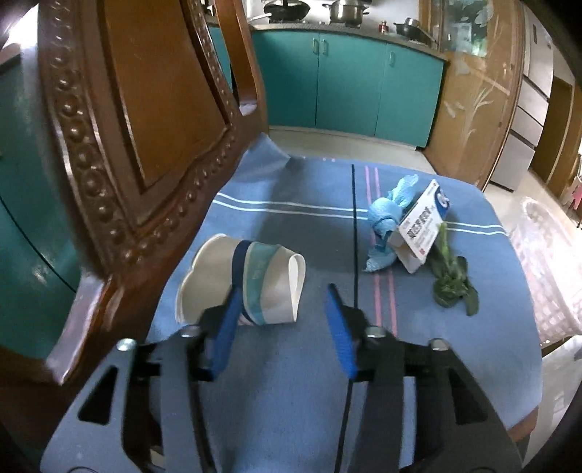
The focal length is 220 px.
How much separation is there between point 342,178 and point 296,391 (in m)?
0.262

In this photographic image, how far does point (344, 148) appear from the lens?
1.306 meters

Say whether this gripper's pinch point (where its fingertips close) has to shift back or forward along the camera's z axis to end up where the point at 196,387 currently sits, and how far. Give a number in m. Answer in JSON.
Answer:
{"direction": "back", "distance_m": 0.079}

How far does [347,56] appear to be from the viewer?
100.2cm

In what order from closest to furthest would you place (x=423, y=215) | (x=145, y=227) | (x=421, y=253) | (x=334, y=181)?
(x=145, y=227) → (x=421, y=253) → (x=423, y=215) → (x=334, y=181)

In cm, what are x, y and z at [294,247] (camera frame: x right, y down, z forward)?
(1.2, 1.2, 22.1)

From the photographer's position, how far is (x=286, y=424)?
0.110 m

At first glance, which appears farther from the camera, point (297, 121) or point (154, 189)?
point (297, 121)

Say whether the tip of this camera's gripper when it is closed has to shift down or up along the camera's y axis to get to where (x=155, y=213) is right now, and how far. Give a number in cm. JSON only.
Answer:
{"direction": "up", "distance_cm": 4.8}

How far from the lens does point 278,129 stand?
1480mm

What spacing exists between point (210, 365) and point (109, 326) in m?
0.063

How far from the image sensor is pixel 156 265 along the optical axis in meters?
0.117

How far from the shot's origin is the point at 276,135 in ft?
4.670

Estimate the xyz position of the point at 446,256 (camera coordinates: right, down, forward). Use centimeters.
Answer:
(16.6, 2.2, 18.0)

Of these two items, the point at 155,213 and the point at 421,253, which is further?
the point at 421,253

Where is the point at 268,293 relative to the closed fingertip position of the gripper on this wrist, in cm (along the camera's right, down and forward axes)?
(-0.8, 0.2, 0.8)

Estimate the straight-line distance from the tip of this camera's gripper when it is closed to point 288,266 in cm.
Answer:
2.0

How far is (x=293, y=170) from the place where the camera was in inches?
12.44

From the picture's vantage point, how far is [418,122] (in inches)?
47.35

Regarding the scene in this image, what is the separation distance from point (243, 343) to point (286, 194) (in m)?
0.188

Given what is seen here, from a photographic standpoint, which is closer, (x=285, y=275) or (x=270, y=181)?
(x=285, y=275)

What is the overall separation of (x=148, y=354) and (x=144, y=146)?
0.108 metres

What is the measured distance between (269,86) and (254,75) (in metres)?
1.247

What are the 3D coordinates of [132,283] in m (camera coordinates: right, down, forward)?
(-0.079, 0.026, 0.097)

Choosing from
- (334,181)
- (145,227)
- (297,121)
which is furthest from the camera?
(297,121)

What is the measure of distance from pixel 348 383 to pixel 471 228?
0.851 ft

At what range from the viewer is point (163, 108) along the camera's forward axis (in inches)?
4.47
